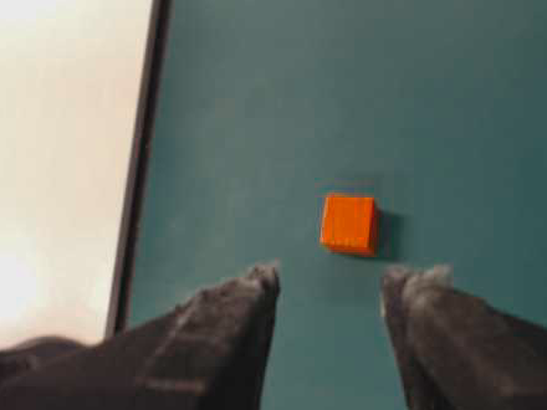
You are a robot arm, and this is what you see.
**Tell me how far into the scene the point at (527, 65) sits, measured from the camera. No need to be exact. Don't use digits.**
Four hundred ten millimetres

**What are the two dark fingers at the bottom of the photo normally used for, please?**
Gripping and picking up objects

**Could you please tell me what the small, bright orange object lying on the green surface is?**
It is a small orange block shaped like a cube.

**Is it the case that the block near (347, 223) is closer to the camera than the point at (47, 285)? (yes/no)**
Yes

**If I'm looking through this camera, how far away is the point at (41, 252)? No need to be exact. Don't use digits.**
Four hundred sixty-three millimetres

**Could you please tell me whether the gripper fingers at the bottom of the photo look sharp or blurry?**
Blurry

